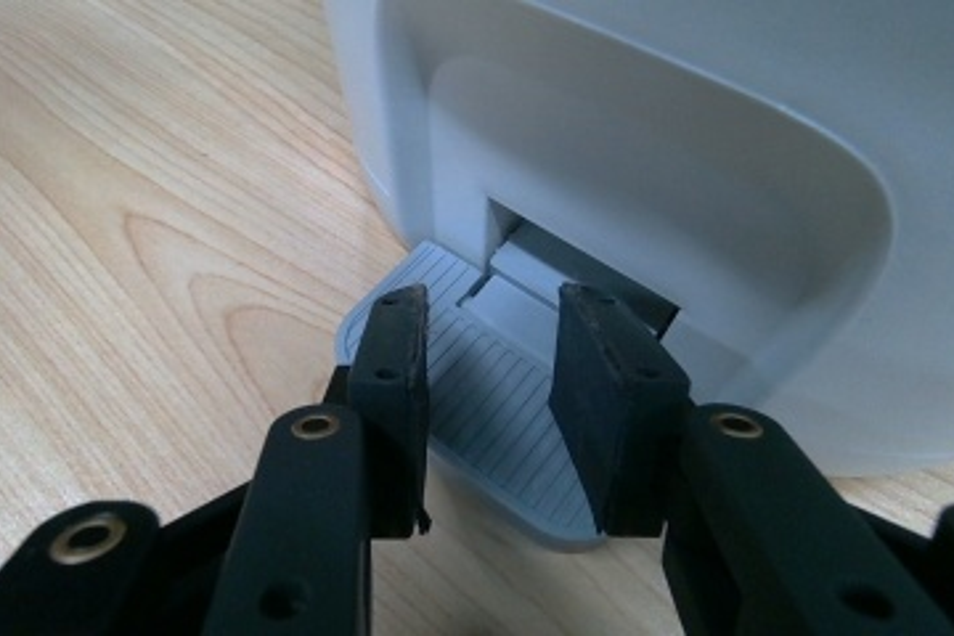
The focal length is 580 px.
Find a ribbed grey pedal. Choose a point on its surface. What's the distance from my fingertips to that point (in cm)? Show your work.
Where the fingertips would meet: pixel (492, 351), depth ≈ 11.2 cm
Ribbed grey pedal: pixel (496, 435), depth ≈ 9.4 cm
Ahead = object depth - fingertip depth = 9.4 - 11.2 = -1.8 cm
Right of the fingertips ≈ -0.1 cm
Down from the fingertips ≈ 1.3 cm
Distance = √(ahead² + right² + down²) = √((-1.8)² + (-0.1)² + 1.3²) = 2.2 cm
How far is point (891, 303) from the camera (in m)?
0.066
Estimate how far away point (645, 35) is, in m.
0.064
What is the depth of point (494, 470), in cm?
9.1
